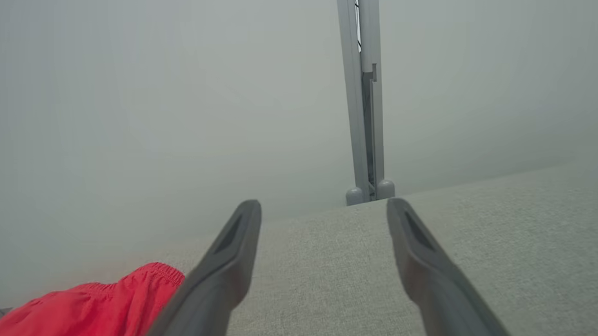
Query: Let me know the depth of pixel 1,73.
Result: about 57.9 centimetres
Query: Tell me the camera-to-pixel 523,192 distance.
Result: about 37.4 centimetres
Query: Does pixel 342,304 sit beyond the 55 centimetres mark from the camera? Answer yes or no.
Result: no
